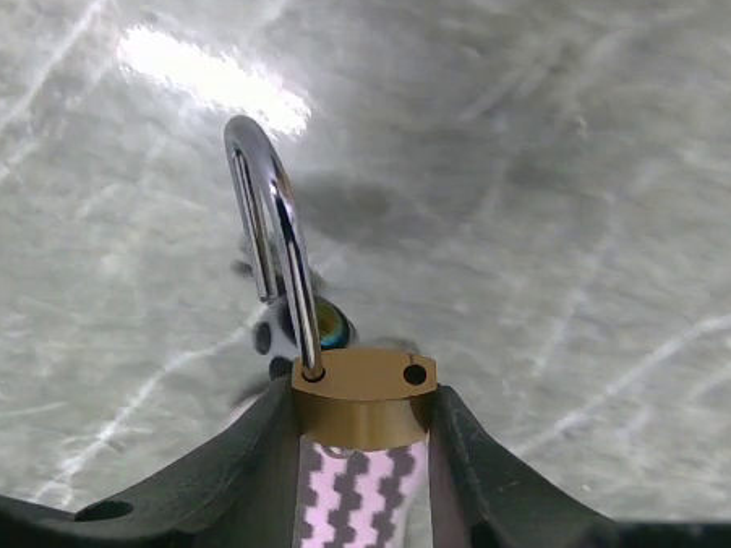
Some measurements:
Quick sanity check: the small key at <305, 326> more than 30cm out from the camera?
No

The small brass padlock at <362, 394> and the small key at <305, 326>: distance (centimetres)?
1.8cm

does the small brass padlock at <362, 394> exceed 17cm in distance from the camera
No

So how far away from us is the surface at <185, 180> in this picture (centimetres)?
22.1cm

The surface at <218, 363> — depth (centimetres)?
26.2cm

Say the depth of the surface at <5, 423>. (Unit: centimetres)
28.2cm

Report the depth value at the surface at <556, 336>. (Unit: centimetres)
25.2cm

